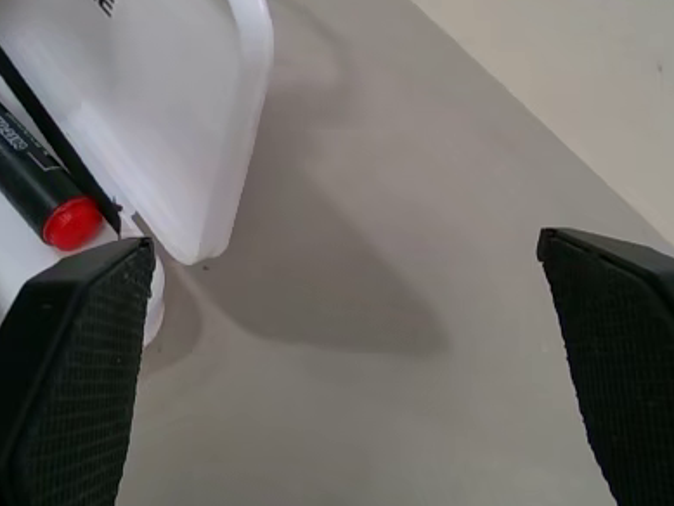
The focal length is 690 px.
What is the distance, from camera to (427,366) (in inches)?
7.62

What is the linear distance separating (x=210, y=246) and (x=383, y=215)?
0.076 metres

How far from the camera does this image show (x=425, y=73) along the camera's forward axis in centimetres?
29.1

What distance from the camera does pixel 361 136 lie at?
0.254 m

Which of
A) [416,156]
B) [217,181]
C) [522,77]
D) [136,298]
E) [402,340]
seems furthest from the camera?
[522,77]

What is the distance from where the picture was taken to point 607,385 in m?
0.085

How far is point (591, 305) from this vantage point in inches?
3.56

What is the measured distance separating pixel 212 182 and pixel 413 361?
0.077 metres

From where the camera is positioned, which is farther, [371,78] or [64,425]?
[371,78]

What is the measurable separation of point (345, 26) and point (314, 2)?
0.071ft

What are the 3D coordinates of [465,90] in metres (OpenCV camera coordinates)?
(0.054, -0.068, 0.289)

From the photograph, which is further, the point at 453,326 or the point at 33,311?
the point at 453,326

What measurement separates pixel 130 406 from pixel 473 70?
24.9 centimetres

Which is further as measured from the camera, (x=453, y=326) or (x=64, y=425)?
(x=453, y=326)

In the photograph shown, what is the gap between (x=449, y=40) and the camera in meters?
0.313

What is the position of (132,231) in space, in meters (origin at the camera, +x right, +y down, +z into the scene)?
(-0.059, -0.006, 0.196)

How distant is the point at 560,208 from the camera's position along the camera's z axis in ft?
0.825

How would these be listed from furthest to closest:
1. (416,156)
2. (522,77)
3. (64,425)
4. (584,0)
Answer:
(584,0) > (522,77) > (416,156) > (64,425)

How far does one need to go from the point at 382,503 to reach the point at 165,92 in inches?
4.41

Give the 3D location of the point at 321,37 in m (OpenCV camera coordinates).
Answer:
(-0.007, -0.093, 0.290)

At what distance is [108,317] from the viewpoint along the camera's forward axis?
0.081 meters

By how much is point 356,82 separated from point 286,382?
0.140 meters

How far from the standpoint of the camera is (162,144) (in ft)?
0.579
